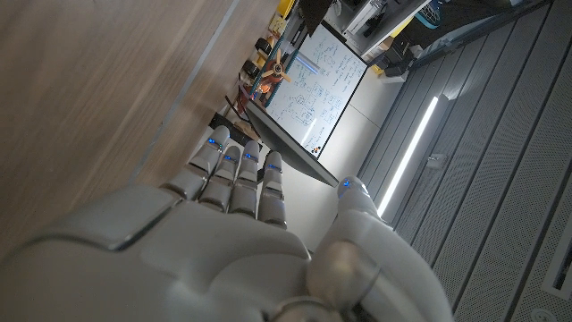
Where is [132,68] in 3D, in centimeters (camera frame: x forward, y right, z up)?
(16.8, -12.7, 7.6)

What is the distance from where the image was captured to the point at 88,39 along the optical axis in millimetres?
122

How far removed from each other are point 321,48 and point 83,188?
2.31 m

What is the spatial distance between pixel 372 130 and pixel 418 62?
1.00m

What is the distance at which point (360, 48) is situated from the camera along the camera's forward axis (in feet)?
7.53

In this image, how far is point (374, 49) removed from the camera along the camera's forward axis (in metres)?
2.24

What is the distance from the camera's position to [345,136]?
101.77 inches

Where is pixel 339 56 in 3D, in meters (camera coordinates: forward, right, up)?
(2.140, 0.617, 1.088)

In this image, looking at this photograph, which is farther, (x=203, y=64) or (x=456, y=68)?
(x=456, y=68)

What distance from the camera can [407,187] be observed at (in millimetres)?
1865

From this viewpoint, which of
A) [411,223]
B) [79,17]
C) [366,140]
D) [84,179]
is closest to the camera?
[79,17]

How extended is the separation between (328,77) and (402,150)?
1104 mm

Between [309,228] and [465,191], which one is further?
[309,228]

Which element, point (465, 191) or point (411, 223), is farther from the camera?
point (411, 223)

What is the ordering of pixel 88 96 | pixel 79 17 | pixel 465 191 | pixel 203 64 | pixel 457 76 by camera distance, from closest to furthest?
pixel 79 17 < pixel 88 96 < pixel 203 64 < pixel 465 191 < pixel 457 76

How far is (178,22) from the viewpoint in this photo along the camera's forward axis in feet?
0.63

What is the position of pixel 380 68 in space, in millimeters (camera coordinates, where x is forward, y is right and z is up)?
(2498, 1238, 1134)

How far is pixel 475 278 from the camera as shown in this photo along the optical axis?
116.7 centimetres

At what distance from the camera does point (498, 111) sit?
1.49 m

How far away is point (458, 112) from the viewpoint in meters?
1.79

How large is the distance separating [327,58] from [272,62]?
163.4cm

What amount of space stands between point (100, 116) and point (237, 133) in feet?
1.44

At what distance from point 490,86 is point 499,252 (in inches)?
50.41
